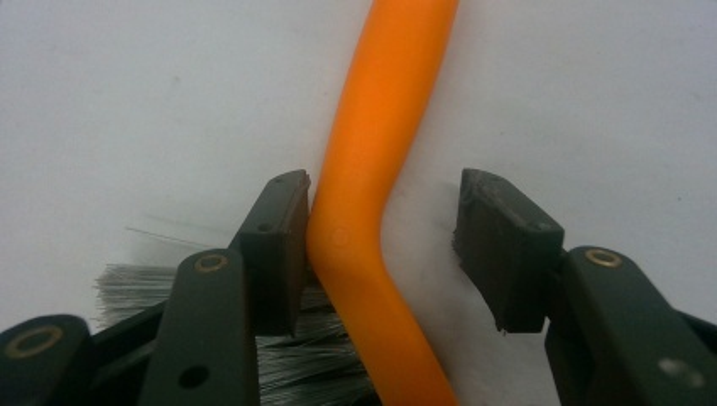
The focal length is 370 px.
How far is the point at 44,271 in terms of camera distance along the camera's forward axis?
0.113 meters

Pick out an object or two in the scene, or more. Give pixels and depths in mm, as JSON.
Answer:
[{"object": "orange brush handle", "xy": [372, 195], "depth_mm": 100}]

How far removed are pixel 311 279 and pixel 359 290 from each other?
0.055 ft

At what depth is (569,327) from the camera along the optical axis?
6.6cm

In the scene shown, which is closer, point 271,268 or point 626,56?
point 271,268

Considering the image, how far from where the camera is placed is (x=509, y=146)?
11.2 centimetres

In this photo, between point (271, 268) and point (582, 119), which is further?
point (582, 119)

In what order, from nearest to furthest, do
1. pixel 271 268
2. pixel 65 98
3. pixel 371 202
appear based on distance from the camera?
pixel 271 268 < pixel 371 202 < pixel 65 98

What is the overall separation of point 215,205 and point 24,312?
67mm

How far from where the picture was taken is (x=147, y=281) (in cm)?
10.3

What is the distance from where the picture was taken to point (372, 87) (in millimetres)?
101

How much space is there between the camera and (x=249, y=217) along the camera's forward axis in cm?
7.7

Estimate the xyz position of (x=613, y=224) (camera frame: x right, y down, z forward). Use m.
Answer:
(0.075, 0.006, 0.107)

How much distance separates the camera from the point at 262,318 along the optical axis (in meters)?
0.078

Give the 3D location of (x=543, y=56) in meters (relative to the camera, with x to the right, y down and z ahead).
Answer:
(0.059, -0.046, 0.116)

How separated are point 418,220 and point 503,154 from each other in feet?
0.108

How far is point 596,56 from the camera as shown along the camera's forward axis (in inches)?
4.52
